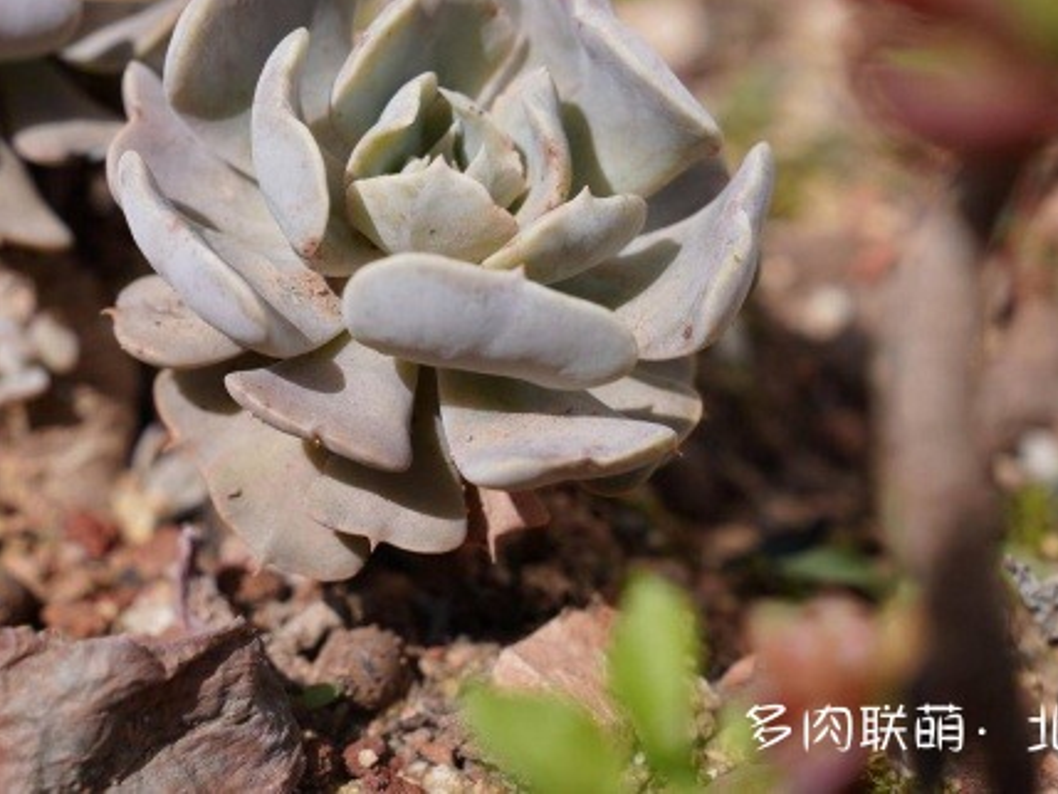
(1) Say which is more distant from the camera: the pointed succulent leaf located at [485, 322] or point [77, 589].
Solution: Point [77, 589] is the farther one.
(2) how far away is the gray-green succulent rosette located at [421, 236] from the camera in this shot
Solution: That's 9.3 inches.
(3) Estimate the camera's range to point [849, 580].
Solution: Maybe 11.3 inches.
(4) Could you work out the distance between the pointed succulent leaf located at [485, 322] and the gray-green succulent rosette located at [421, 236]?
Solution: My estimate is 0.7 inches.
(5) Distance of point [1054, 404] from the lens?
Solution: Point [1054, 404] sits about 12.4 inches away.
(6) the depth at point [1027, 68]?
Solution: Its depth is about 10.2 inches.
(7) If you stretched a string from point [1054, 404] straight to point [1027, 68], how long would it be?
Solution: Approximately 2.9 inches.
